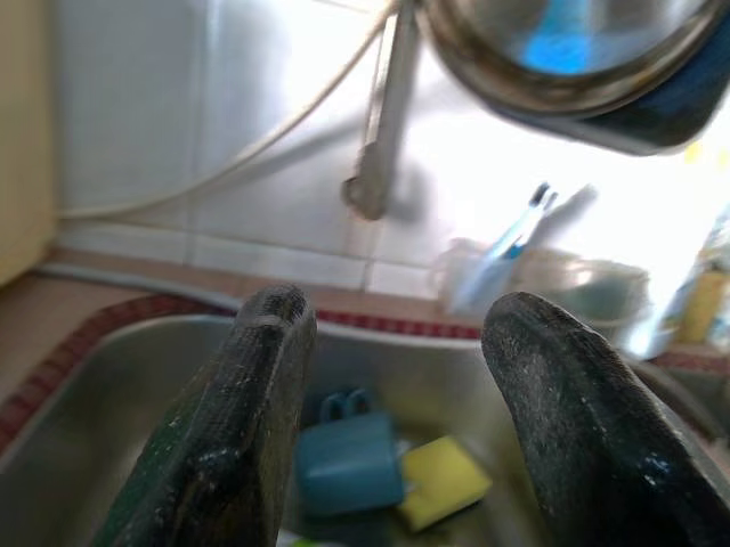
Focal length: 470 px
What's the range from the camera to the spot at x=235, y=152?
(1) 239mm (2) 445mm
Answer: 2
What's the range from the camera to the cup @ x=348, y=462?
(1) 1344mm (2) 388mm (3) 888mm (4) 587mm
Answer: 2
What's the range from the camera to the spot at x=342, y=438?
(1) 93mm (2) 193mm (3) 402mm (4) 838mm
Answer: 3
What's the range from the camera to the spot at x=338, y=391?
(1) 273mm (2) 456mm
Answer: 2
What's the range from the camera to the spot at x=189, y=389?
(1) 45mm (2) 30mm (3) 65mm
Answer: 3
What's the range from the camera to the spot at x=361, y=450?
(1) 187mm (2) 391mm (3) 89mm (4) 43mm
Answer: 2
distance camera the spot at x=430, y=31
(1) 420mm (2) 641mm
Answer: 1
Compute the depth of the spot at x=284, y=358 in camera coordinates.
(1) 35mm (2) 17mm (3) 73mm
Answer: 3
